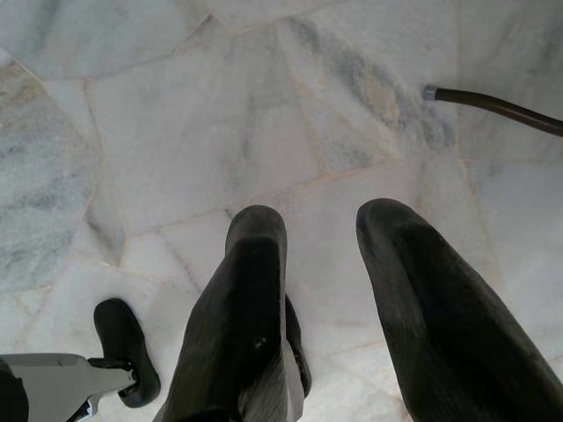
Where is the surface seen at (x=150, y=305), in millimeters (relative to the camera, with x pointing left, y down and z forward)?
(234, 177, 643)

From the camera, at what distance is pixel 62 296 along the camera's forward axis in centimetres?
64.9

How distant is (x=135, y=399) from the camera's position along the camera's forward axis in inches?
23.92

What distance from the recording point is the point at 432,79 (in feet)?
2.15

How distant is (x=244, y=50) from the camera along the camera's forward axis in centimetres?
66.7

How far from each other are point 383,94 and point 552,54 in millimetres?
325

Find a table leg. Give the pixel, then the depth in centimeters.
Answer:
(493, 105), 56.4 centimeters

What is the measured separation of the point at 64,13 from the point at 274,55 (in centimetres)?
42.0

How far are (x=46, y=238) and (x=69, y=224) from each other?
52 mm

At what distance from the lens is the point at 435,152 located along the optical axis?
2.130ft

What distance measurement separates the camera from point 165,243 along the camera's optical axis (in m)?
0.65

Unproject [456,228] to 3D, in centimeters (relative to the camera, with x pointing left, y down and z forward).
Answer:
(-33.0, 3.5, 64.3)

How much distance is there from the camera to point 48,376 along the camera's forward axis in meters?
0.40

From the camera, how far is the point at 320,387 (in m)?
0.63

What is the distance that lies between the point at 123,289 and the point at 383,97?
603mm
